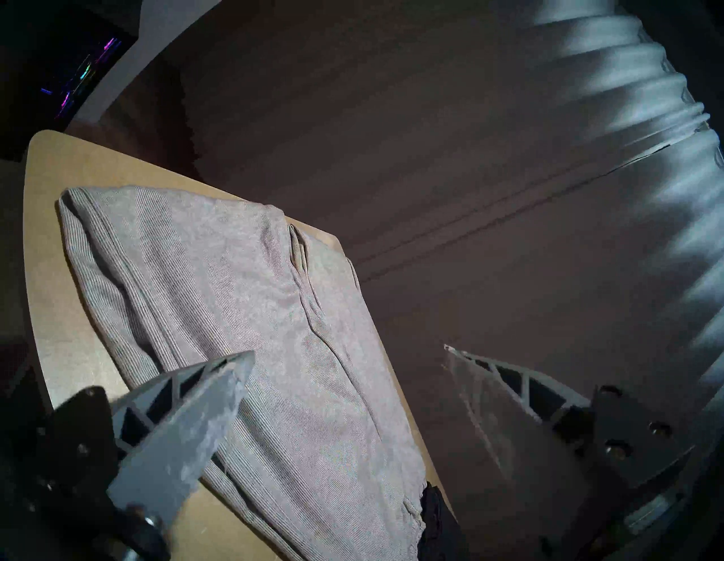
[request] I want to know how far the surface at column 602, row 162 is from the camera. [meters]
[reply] Around 0.945 metres
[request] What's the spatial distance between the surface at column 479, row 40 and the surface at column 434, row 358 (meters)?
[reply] Around 1.442 metres
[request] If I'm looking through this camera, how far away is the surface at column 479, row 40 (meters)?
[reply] Around 1.061 metres
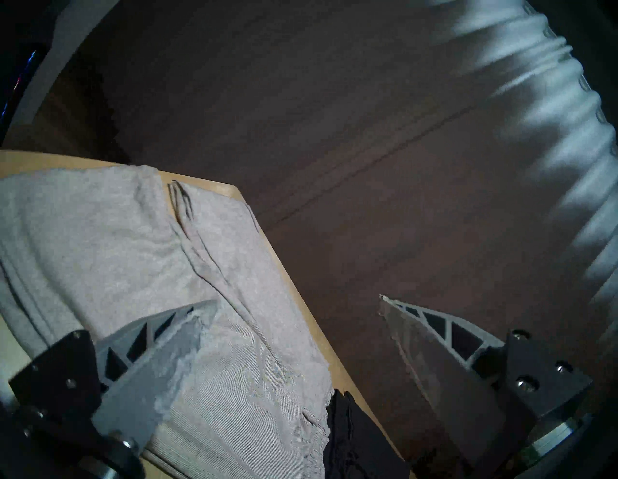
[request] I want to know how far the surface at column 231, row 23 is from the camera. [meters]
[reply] Around 1.095 metres
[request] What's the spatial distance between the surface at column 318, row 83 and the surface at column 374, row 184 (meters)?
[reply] Around 0.552 metres
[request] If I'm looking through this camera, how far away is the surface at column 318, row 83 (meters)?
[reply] Around 1.056 metres
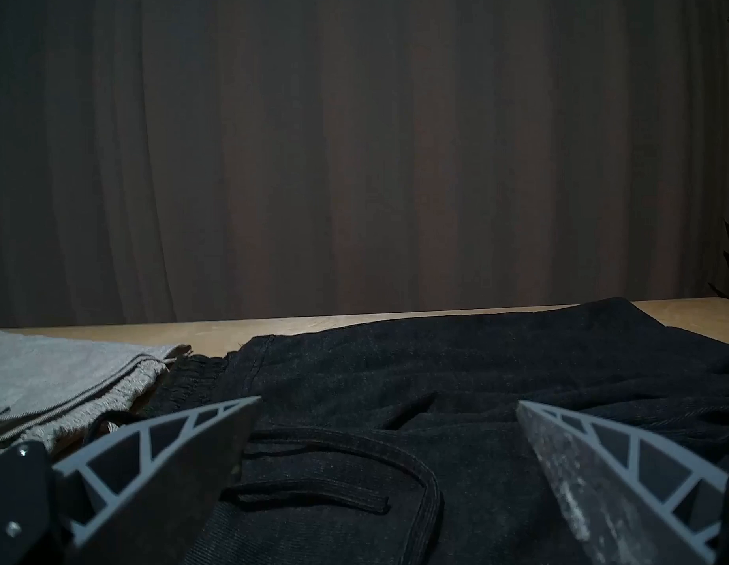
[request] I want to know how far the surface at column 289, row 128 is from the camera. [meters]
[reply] Around 0.954 metres
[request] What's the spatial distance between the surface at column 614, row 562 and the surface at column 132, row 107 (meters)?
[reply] Around 1.235 metres
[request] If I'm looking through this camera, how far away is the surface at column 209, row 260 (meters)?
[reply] Around 1.046 metres
